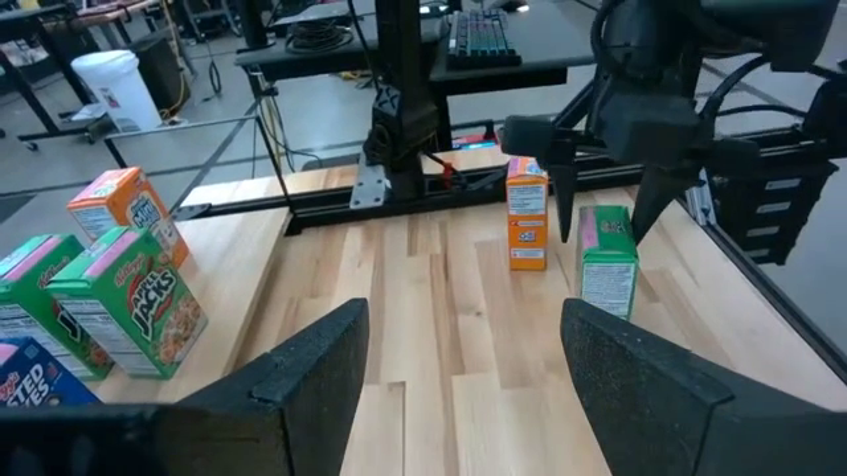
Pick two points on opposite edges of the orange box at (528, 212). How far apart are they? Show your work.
Actual span: about 3.8 cm
Edge pixels: (508, 212), (545, 212)
Span in the image = 545 - 508 = 37 px
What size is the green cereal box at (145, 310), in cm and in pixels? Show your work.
Actual span: about 12.6 cm
Edge pixels: (88, 250), (185, 352)
Span in the image = sqrt((185 - 88)^2 + (352 - 250)^2) = 141 px
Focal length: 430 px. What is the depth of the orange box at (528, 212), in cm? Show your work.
Distance from the camera = focal length * actual span / span in the image = 430 * 3.8 / 37 = 44.2 cm
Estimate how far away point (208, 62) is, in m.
4.54
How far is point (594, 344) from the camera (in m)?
0.09
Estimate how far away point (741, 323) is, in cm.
40.4
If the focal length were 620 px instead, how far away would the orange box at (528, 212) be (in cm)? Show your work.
Distance from the camera = focal length * actual span / span in the image = 620 * 3.8 / 37 = 63.7 cm
